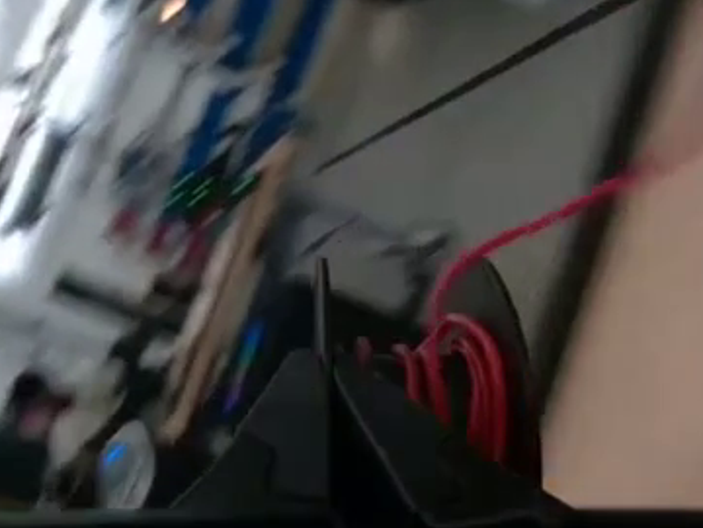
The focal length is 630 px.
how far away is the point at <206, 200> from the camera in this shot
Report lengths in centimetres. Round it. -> 287
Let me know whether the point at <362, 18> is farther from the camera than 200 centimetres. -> Yes.
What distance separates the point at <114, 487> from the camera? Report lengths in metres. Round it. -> 0.83
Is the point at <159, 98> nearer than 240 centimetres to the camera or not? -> No.
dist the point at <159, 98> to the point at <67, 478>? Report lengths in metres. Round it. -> 2.60
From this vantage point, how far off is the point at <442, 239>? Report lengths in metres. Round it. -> 2.54
